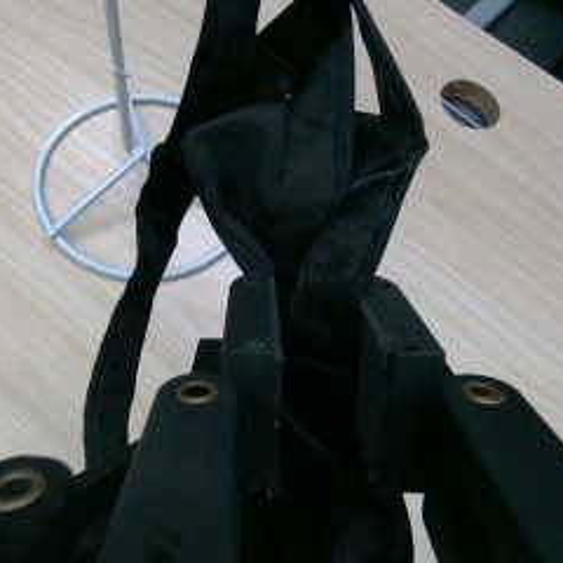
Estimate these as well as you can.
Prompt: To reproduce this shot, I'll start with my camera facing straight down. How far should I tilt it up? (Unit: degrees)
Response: 25

